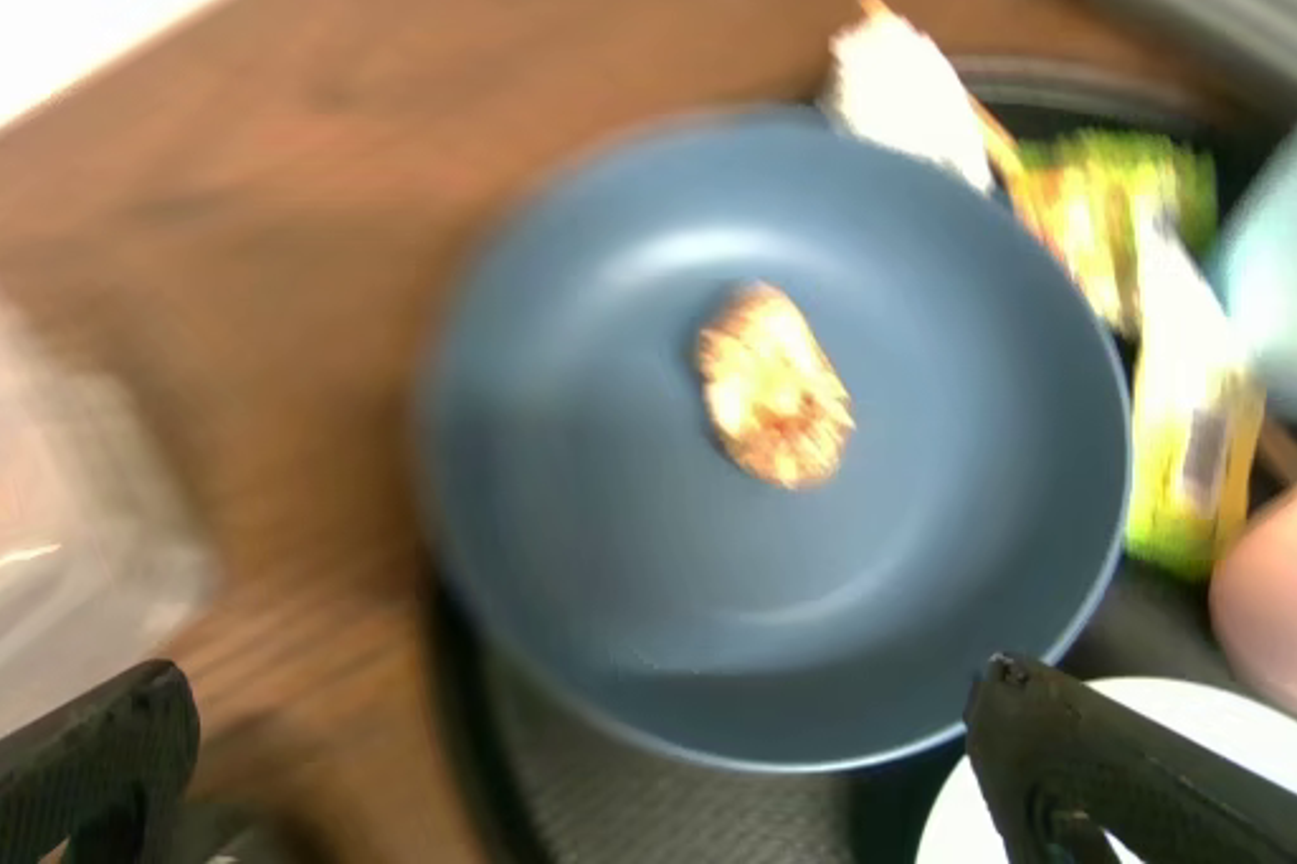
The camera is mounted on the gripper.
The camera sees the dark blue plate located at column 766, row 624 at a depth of 25.7 cm.
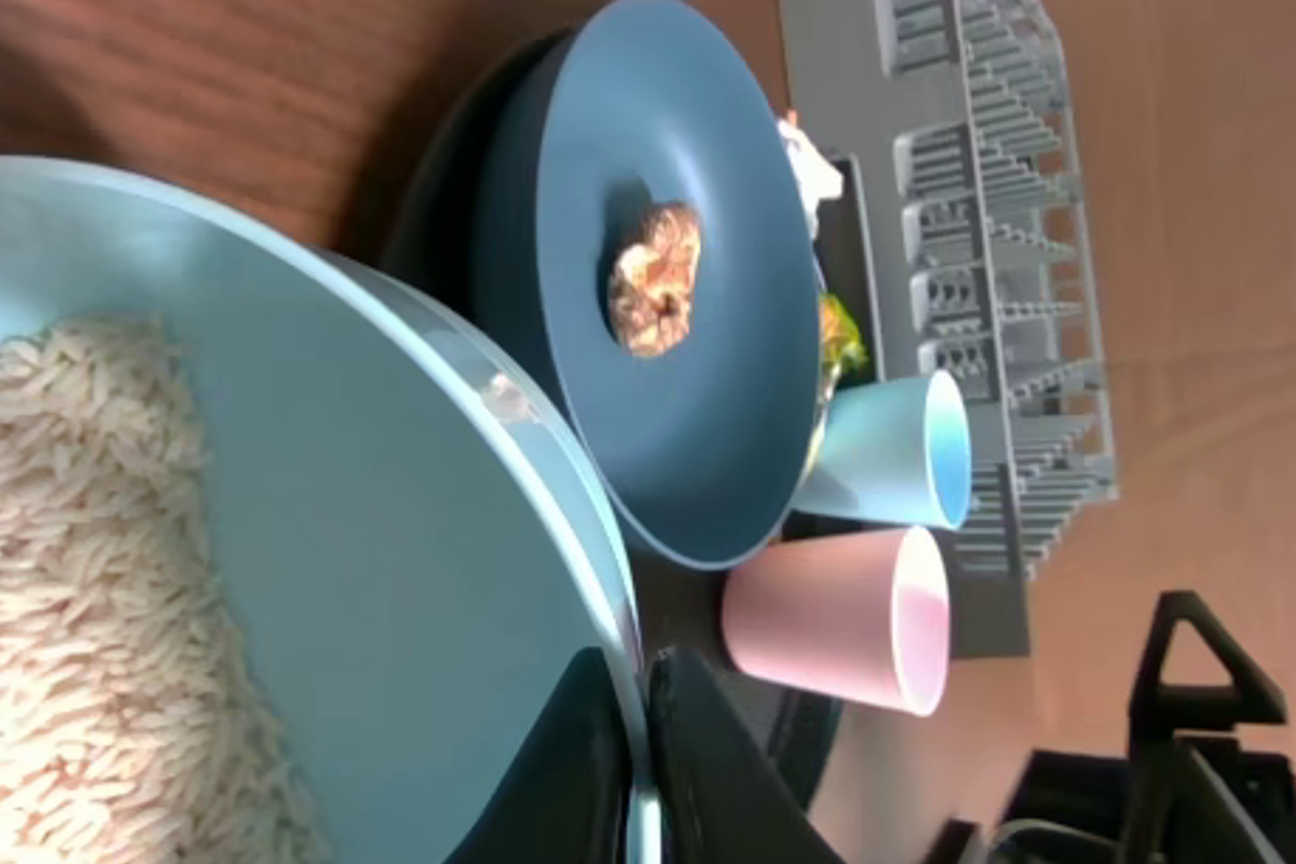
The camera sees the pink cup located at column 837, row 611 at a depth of 37.0 cm.
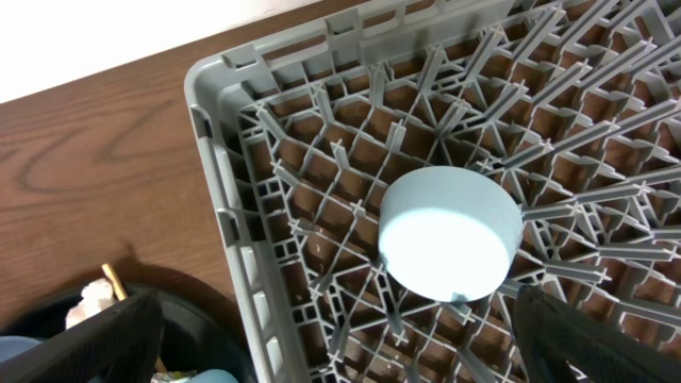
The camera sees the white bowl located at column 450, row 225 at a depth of 24.7 cm.
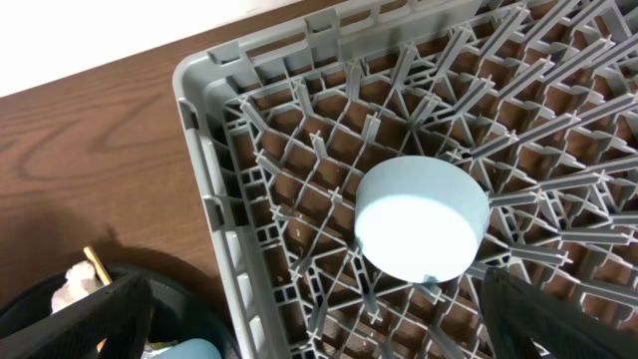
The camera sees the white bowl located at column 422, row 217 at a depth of 24.9 cm.
